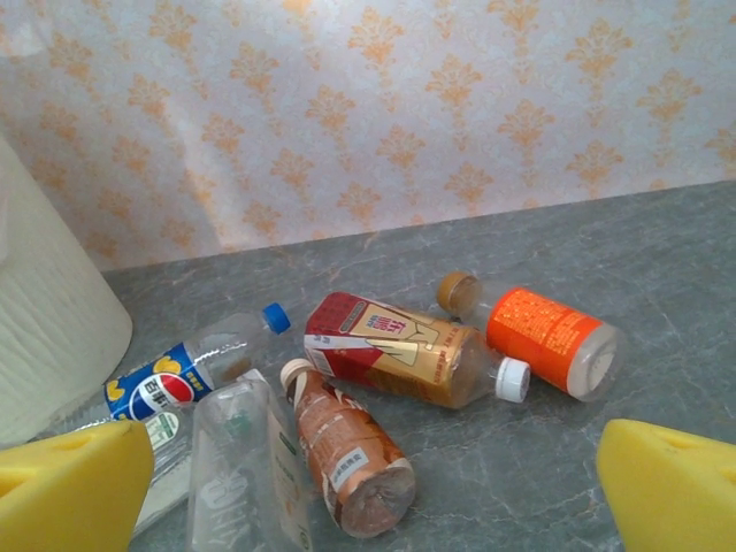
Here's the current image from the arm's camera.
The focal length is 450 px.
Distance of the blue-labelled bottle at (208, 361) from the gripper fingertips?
35.2 cm
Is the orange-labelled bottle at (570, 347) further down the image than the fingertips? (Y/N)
N
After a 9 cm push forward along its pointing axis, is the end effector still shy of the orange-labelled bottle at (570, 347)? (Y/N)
Y
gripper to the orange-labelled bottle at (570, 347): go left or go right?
Right
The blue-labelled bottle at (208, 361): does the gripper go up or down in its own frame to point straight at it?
Down
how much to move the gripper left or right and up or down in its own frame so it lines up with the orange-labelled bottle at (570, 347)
Right by 13.4 cm, down by 10.7 cm
